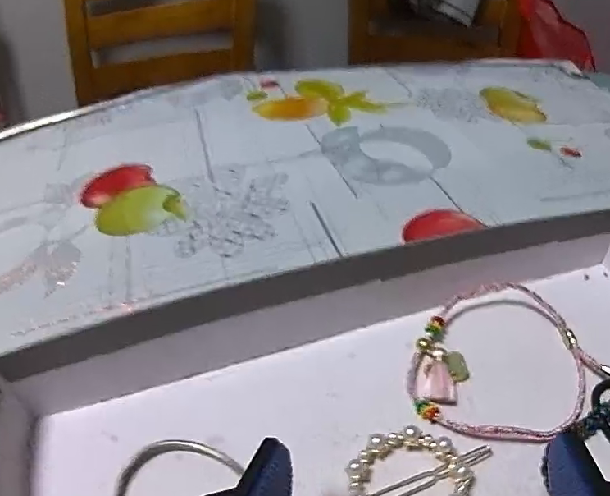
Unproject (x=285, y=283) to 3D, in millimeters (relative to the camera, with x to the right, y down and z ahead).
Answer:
(-7, 13, 184)

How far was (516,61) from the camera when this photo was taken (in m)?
0.525

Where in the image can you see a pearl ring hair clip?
(411,495)

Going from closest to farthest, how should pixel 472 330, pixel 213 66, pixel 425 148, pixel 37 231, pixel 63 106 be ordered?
pixel 472 330 < pixel 37 231 < pixel 425 148 < pixel 213 66 < pixel 63 106

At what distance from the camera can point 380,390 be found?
181mm

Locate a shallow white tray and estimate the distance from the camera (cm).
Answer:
(275, 302), 18.6 cm

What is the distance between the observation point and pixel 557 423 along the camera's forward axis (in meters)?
0.162

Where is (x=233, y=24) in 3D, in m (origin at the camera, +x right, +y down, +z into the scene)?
(-0.167, -0.459, 0.970)

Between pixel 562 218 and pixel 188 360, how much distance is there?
6.74 inches

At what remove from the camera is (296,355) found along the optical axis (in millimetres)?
196

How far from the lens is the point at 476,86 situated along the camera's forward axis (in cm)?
45.6

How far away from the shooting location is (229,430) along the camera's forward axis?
0.171m

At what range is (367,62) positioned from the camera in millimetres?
1076

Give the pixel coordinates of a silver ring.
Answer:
[161,475]

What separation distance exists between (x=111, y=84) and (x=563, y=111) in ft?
3.001

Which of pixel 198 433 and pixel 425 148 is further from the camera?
pixel 425 148

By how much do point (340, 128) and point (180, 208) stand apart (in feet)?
0.468

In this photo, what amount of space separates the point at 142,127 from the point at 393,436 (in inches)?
12.84

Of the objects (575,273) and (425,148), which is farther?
(425,148)

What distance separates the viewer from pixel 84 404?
0.180 metres
